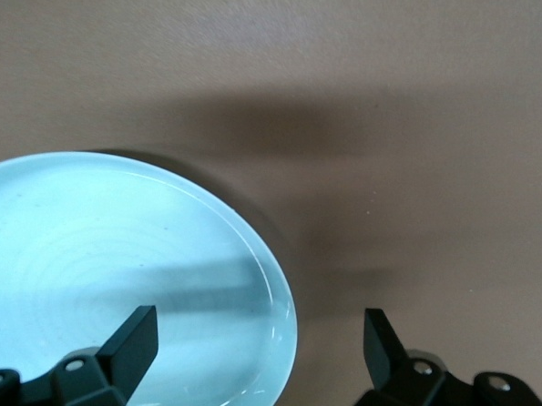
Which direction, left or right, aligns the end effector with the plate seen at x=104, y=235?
I'd say left.
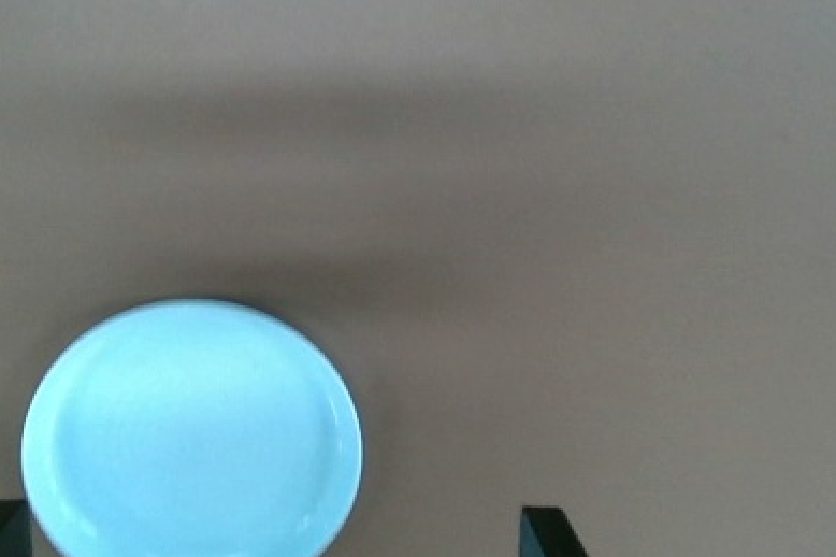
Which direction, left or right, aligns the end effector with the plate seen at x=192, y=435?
I'd say left.
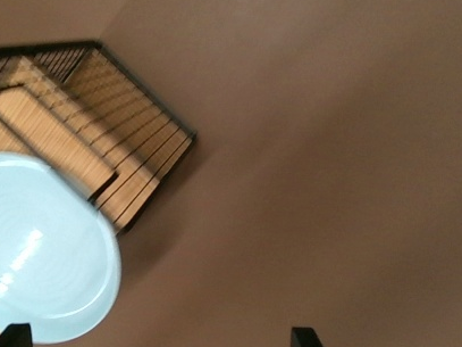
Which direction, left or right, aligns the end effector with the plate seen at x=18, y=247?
I'd say left.
